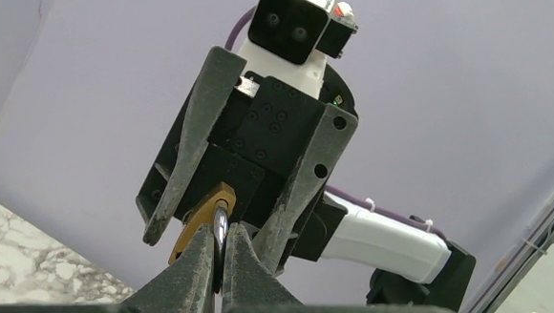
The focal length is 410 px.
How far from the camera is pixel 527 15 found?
2.492ft

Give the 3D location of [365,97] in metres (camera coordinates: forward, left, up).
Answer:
(0.790, -0.161, 0.108)

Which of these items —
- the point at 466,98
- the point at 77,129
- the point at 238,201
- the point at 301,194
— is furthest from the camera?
the point at 77,129

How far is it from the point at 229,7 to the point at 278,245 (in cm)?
69.4

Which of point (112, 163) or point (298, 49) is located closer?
point (298, 49)

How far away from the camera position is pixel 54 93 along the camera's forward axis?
32.87 inches

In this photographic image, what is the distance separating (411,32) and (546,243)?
1.500 ft

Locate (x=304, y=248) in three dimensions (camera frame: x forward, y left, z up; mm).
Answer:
(351, -22, -78)

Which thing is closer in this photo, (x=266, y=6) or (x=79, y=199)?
(x=266, y=6)

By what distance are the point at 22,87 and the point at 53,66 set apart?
86 mm

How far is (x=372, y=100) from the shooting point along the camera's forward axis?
79.0cm

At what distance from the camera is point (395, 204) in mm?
814

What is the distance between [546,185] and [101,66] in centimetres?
88.4

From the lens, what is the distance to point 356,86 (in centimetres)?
78.7

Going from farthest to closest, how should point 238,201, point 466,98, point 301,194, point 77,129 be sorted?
point 77,129, point 466,98, point 238,201, point 301,194

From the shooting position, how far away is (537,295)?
2480 mm

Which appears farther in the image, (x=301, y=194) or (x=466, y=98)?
(x=466, y=98)

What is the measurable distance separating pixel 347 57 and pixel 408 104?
142 mm

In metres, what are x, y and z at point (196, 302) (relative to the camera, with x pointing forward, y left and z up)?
(0.078, 0.016, -0.028)

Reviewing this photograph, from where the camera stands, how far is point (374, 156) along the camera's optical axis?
80.3 cm

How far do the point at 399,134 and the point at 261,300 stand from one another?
2.481ft

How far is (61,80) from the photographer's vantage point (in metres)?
0.831

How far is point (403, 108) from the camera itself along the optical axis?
2.595ft
